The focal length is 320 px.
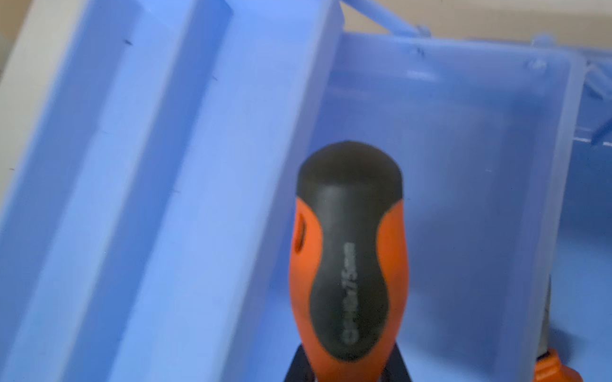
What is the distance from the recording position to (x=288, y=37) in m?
0.132

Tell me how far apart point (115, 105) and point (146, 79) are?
20 millimetres

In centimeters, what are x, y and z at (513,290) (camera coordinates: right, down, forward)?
(7.6, 3.4, 10.9)

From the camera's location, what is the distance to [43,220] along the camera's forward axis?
0.160m

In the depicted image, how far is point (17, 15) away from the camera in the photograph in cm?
48.6

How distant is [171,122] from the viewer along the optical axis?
13.6 centimetres

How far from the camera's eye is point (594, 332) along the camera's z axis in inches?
6.12

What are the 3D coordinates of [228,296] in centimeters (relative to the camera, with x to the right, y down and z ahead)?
(-2.7, 3.6, 12.3)

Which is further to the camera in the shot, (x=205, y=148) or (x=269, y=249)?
(x=205, y=148)

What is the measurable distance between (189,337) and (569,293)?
0.193 m

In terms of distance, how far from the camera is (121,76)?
168mm

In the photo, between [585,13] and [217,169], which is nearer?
[217,169]

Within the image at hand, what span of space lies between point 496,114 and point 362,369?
0.367 feet

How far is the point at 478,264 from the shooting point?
11.7 centimetres

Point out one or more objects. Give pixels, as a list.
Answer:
- orange-black screwdriver (346,256)

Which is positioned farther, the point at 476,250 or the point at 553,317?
the point at 553,317

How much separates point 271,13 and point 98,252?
123 mm

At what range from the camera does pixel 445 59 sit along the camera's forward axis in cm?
12.4
